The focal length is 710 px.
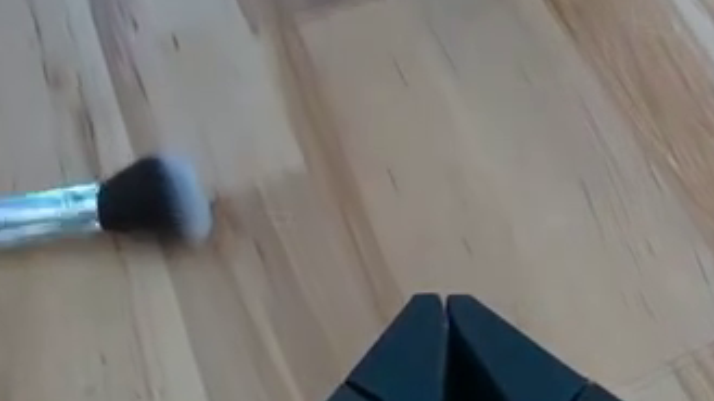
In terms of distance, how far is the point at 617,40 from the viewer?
0.207 m

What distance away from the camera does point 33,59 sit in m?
0.217

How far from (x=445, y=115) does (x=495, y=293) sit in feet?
0.178

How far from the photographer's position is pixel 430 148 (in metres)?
0.194

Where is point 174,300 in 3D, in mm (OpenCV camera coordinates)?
(-46, 25, 179)

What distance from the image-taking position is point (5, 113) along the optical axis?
8.19 inches

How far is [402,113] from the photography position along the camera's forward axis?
20.0 cm

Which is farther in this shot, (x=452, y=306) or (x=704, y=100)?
(x=704, y=100)

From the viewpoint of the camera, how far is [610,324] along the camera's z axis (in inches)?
6.65

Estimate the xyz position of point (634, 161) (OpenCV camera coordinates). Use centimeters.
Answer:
(7.6, -1.1, 18.9)

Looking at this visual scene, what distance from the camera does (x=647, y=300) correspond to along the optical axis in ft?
0.561

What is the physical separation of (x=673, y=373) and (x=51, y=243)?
0.527 feet

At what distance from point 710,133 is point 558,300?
0.068m

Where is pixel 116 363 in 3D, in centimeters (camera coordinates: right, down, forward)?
(-5.8, 3.9, 17.3)

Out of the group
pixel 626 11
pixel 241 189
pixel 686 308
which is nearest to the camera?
pixel 686 308

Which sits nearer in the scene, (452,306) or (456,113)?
(452,306)

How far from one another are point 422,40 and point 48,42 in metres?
0.115

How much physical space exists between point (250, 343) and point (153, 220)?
0.041 metres

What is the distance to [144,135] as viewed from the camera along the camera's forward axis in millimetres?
202

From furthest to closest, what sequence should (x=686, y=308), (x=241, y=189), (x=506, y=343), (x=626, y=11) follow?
(x=626, y=11) → (x=241, y=189) → (x=686, y=308) → (x=506, y=343)

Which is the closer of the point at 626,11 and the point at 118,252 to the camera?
the point at 118,252

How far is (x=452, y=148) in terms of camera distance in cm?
19.4

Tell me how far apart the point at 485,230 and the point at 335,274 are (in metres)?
0.040
